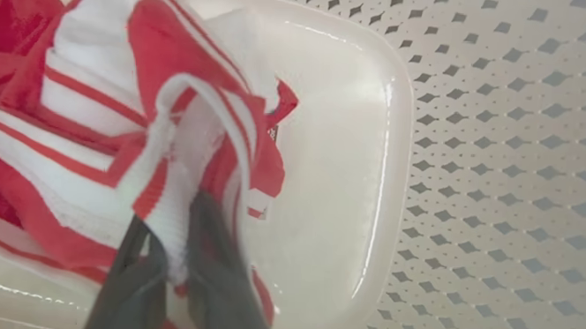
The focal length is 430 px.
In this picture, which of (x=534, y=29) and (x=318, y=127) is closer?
(x=534, y=29)

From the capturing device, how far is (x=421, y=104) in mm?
264

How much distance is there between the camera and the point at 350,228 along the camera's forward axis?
0.27m

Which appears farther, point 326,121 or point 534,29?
point 326,121

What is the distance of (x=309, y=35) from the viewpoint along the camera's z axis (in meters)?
0.25

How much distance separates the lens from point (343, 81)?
0.869ft

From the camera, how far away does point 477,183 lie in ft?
0.79

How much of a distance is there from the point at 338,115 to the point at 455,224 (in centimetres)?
8.4

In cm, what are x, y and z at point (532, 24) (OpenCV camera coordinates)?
(9.6, -5.8, 20.6)

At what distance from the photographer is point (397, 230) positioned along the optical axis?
0.27 metres

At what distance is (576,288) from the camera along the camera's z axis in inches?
7.49

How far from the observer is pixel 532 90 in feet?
0.71

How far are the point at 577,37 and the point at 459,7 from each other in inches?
1.90

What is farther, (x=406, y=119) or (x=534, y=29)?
(x=406, y=119)

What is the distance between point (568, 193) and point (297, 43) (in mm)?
143

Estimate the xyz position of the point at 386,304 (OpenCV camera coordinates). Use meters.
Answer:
(0.052, 0.081, 0.266)

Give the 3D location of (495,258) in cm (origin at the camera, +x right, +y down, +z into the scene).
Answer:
(9.1, 4.4, 22.4)

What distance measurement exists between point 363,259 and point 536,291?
3.66 inches

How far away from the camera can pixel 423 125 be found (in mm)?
264

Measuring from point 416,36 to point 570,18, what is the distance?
0.07 metres
